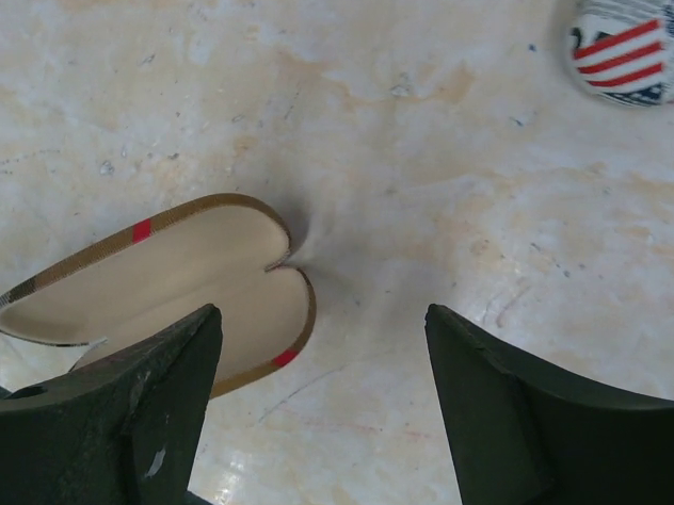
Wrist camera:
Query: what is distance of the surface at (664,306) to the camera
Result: From where the picture was taken, the surface at (664,306) is about 198mm away.
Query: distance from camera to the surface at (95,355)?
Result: In camera coordinates, the surface at (95,355) has a depth of 255mm.
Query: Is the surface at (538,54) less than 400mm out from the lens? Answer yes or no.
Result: yes
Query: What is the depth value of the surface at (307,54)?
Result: From the viewpoint of this photo, the surface at (307,54) is 213mm away.
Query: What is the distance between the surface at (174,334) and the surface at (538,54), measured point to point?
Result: The segment joining the surface at (174,334) and the surface at (538,54) has a length of 198mm.
